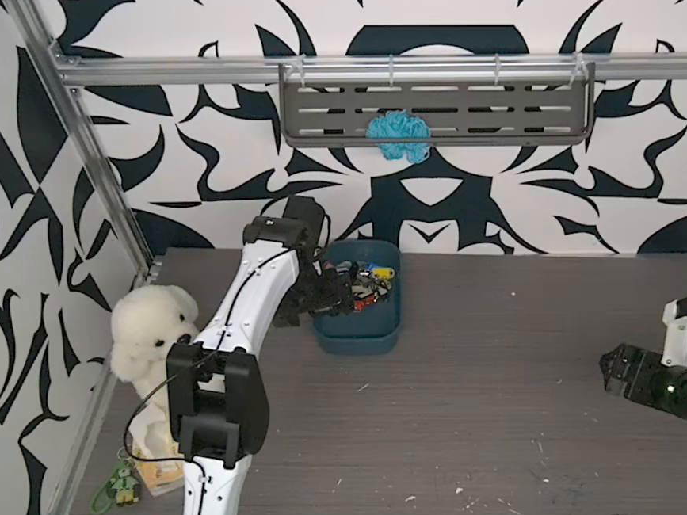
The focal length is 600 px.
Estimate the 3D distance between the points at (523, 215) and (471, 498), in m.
0.57
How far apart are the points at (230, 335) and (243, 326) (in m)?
0.02
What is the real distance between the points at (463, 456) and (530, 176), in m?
0.53
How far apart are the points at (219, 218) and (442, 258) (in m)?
0.45
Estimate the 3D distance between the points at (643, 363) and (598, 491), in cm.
28.6
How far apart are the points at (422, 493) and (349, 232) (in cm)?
55.4
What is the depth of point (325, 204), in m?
1.16
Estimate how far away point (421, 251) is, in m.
1.25
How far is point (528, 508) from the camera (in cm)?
90.5
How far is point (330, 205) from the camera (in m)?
1.16
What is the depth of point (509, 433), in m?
0.98
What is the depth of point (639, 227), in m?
1.23
